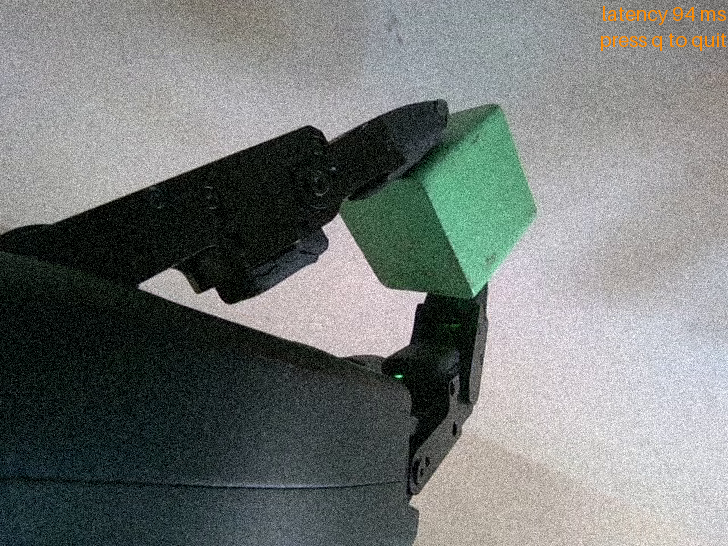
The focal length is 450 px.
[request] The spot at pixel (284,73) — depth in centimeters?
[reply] 22.9 cm, roughly.
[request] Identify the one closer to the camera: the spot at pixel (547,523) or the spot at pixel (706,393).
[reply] The spot at pixel (706,393), it seems.
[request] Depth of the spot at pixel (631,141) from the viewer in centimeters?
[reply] I'd estimate 20.1 cm.
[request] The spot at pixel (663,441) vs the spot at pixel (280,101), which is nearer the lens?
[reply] Looks like the spot at pixel (280,101).
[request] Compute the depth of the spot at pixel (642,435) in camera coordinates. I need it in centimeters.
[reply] Roughly 45.0 cm from the viewpoint.
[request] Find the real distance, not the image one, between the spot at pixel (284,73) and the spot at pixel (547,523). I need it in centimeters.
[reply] 72.1 cm
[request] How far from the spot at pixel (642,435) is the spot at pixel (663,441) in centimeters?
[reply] 2.3 cm
